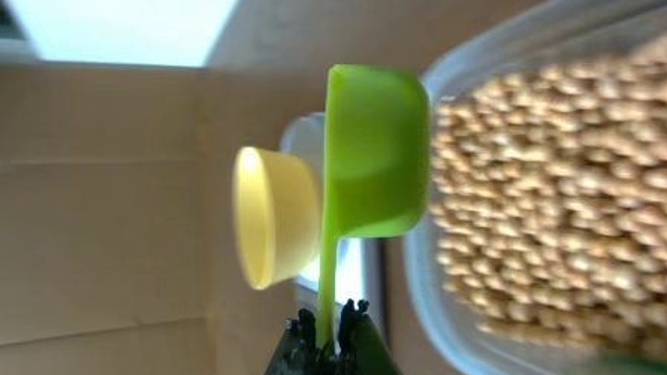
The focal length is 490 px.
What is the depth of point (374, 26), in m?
0.372
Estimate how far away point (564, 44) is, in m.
0.144
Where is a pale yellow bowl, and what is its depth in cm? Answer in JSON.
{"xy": [277, 183], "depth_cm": 36.2}
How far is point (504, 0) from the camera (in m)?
0.247
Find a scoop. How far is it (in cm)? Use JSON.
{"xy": [376, 108], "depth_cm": 10.8}
